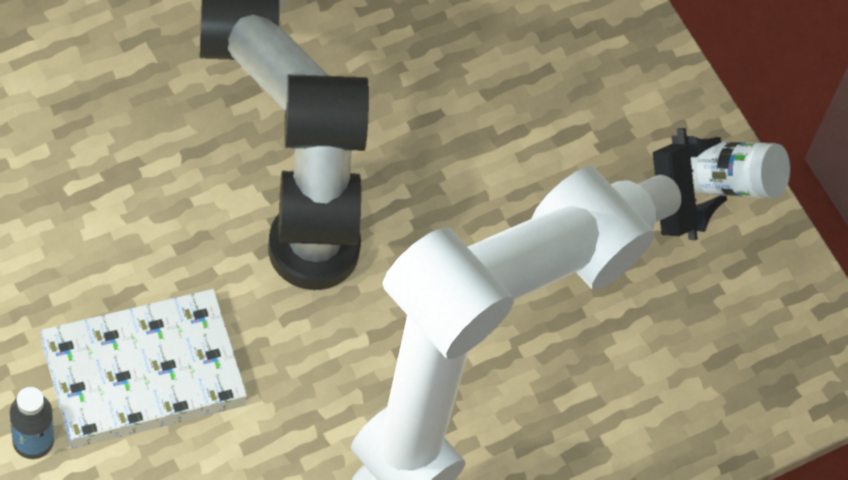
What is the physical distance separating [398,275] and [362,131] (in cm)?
52.6

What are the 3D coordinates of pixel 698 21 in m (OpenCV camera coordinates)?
(0.462, -0.367, 4.488)

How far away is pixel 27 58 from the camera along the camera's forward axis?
347.0 cm

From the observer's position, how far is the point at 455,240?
8.843ft

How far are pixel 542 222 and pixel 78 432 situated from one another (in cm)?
72.0

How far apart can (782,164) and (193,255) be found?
2.553 ft

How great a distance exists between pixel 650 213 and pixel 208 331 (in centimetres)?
65.3

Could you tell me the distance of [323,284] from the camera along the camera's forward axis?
3342 millimetres

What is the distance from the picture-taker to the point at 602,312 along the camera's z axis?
3.385 meters

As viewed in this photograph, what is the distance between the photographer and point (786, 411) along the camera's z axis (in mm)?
3348

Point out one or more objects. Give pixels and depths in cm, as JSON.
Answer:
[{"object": "bottle", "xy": [742, 170], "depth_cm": 301.8}]

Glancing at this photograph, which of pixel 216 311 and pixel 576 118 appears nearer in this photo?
pixel 216 311

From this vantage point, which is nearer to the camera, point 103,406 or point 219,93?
point 103,406

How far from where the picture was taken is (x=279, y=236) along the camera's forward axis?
129.15 inches

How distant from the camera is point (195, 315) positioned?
3292 millimetres

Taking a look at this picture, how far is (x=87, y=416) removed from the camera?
321.6cm

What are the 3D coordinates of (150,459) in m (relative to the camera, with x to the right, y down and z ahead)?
(-0.331, 0.266, 3.232)

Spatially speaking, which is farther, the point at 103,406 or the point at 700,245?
the point at 700,245
